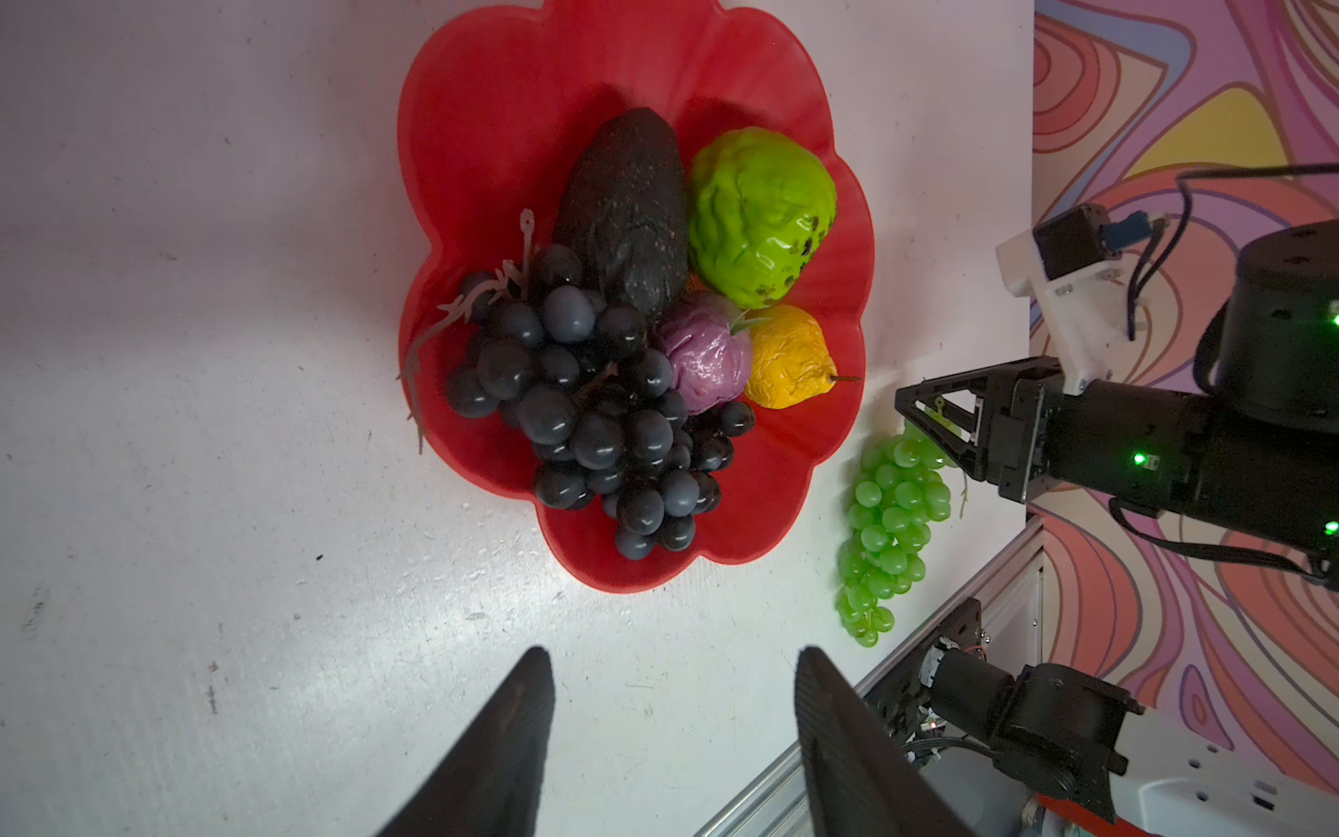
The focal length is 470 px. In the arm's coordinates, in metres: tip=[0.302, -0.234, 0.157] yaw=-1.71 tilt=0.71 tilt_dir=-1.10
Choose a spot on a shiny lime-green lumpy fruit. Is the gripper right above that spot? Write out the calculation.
Shiny lime-green lumpy fruit: pixel (764, 190)
Where the gripper would land: (483, 509)
Gap right in the picture ≈ 0.105 m
Gap up in the picture ≈ 0.132 m
Picture right, in the arm's axes = (cos(yaw), sin(yaw)) = (cos(-1.71), sin(-1.71)) = (-0.139, -0.990)
Picture up, in the arm's axes = (-sin(yaw), cos(yaw)) = (0.990, -0.139)
Move = gap right * picture right + gap up * picture up = 0.105 * (-0.139, -0.990) + 0.132 * (0.990, -0.139) = (0.116, -0.122) m
Target = tip + move = (0.302, -0.234) + (0.116, -0.122) = (0.418, -0.356) m
Length of the move = sqrt(0.116^2 + (-0.122)^2) = 0.168 m
Lined up (within 0.02 m)? 0.168 >= 0.02, so no
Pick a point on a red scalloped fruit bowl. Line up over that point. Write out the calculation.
Red scalloped fruit bowl: pixel (518, 79)
Where the gripper would land: (483, 509)
Gap right in the picture ≈ 0.007 m
Gap up in the picture ≈ 0.158 m
Picture right, in the arm's axes = (cos(yaw), sin(yaw)) = (cos(-1.71), sin(-1.71)) = (-0.139, -0.990)
Picture up, in the arm's axes = (-sin(yaw), cos(yaw)) = (0.990, -0.139)
Move = gap right * picture right + gap up * picture up = 0.007 * (-0.139, -0.990) + 0.158 * (0.990, -0.139) = (0.155, -0.029) m
Target = tip + move = (0.302, -0.234) + (0.155, -0.029) = (0.457, -0.263) m
Length of the move = sqrt(0.155^2 + (-0.029)^2) = 0.158 m
Lined up to begin with (within 0.02 m)? 0.158 >= 0.02, so no
